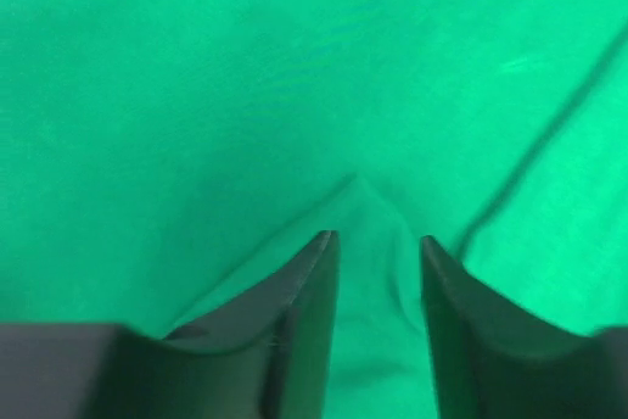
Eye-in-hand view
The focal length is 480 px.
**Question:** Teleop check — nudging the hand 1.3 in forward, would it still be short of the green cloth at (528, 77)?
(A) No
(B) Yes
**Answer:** (B) Yes

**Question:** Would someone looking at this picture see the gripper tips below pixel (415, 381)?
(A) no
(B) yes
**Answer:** (A) no

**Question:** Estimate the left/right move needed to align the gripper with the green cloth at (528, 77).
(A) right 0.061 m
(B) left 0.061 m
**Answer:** (A) right 0.061 m

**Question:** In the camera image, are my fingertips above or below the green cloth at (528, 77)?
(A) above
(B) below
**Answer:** (B) below

